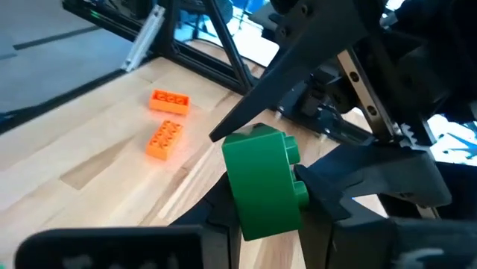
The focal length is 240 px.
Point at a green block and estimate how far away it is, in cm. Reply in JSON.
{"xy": [262, 183], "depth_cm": 7.8}
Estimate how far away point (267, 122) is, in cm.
50.2
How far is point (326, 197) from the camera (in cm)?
7.4
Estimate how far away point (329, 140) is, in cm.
52.0
